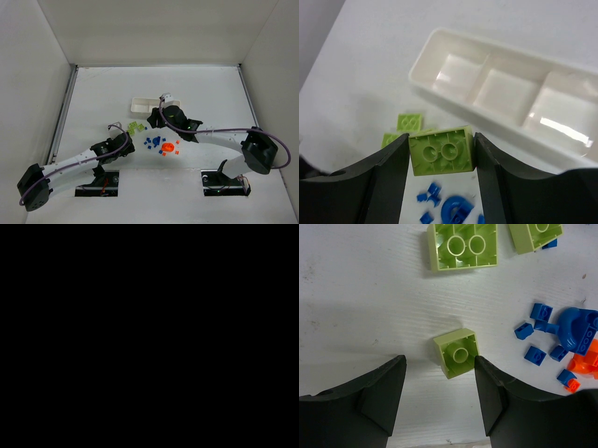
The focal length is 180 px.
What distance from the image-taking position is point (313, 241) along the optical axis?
0.118m

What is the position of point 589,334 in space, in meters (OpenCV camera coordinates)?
(0.148, -0.004, 0.191)

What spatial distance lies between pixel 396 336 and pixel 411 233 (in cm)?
7.9

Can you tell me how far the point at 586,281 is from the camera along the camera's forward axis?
0.642ft

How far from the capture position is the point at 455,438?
0.646ft

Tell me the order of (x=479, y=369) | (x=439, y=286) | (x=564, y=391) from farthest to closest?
(x=564, y=391) → (x=439, y=286) → (x=479, y=369)

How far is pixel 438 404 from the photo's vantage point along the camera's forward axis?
0.180 meters

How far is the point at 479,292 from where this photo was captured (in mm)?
162

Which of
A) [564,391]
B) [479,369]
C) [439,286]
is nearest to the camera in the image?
[479,369]

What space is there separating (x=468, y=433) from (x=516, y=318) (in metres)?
0.134

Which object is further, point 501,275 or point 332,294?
point 501,275

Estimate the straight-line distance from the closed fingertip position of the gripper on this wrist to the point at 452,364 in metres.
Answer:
0.011

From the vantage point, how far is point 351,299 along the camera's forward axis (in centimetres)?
13.3

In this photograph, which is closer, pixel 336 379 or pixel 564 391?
pixel 336 379

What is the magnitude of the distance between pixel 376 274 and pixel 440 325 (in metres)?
0.063

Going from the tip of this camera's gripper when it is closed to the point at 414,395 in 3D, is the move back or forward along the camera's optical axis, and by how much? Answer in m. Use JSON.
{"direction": "forward", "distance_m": 0.019}

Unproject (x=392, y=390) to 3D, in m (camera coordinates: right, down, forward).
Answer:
(-0.035, 0.032, 0.111)

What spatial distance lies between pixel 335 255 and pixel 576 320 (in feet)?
0.748

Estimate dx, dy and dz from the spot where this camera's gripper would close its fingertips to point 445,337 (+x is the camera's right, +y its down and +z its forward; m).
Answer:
(0.002, -0.017, 0.006)

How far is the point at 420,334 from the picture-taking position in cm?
15.6

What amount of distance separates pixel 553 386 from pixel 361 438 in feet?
0.729

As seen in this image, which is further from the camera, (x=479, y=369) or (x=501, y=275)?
(x=501, y=275)

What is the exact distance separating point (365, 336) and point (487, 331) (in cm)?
10.8

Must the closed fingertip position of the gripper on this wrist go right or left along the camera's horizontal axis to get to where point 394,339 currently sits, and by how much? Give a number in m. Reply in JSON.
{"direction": "left", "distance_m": 0.039}

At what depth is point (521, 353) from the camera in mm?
195

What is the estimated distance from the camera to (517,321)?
18.2 cm

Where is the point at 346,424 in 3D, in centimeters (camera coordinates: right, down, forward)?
(-3.5, 2.9, 6.2)
